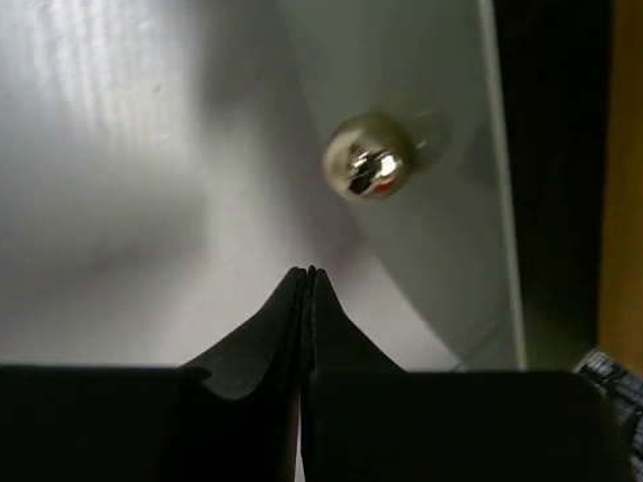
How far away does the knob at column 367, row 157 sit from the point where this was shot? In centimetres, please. roughly 12.9cm
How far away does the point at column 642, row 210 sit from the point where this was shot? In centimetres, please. roughly 13.0cm
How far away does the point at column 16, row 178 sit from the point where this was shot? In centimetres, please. roughly 14.0cm
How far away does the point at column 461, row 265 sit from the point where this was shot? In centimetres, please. roughly 15.1cm
